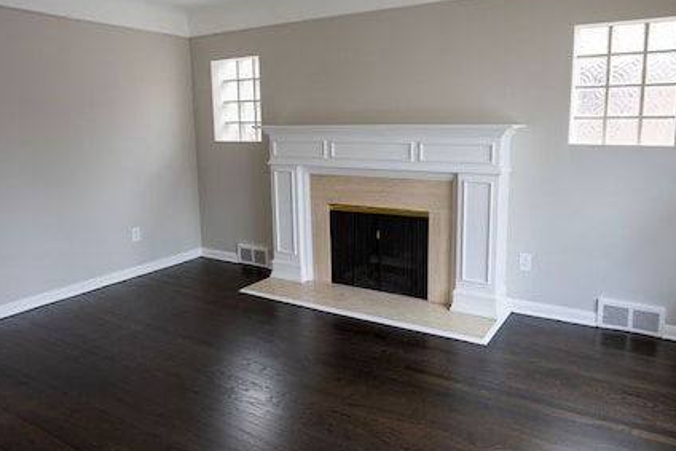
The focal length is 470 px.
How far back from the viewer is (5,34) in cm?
362

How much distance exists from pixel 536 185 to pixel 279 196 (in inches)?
87.0

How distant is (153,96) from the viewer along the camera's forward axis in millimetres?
4682

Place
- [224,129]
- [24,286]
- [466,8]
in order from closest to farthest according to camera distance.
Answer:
[466,8] < [24,286] < [224,129]

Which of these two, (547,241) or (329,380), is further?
(547,241)

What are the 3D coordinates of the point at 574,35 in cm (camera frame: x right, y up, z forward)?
(159, 127, 296)

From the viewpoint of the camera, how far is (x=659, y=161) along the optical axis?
2832 millimetres

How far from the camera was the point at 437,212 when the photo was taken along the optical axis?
11.8ft

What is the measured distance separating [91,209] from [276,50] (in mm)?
2178

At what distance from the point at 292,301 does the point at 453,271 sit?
1325mm

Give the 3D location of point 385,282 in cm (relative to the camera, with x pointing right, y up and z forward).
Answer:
(41, -48, 402)

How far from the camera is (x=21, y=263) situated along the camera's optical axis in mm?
3945

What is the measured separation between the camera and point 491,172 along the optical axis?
126 inches

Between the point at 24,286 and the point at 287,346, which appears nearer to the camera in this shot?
the point at 287,346

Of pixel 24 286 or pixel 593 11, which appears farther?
pixel 24 286

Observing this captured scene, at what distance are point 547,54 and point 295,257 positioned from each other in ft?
8.70

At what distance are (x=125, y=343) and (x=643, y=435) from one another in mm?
3087

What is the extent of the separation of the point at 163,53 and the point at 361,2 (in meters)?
2.13

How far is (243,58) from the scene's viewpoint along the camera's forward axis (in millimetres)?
4601

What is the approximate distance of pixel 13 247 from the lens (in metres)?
3.88

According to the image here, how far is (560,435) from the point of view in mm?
2177

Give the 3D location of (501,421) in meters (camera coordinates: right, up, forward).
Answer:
(0.81, -0.96, 2.31)

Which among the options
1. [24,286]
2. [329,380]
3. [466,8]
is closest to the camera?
[329,380]
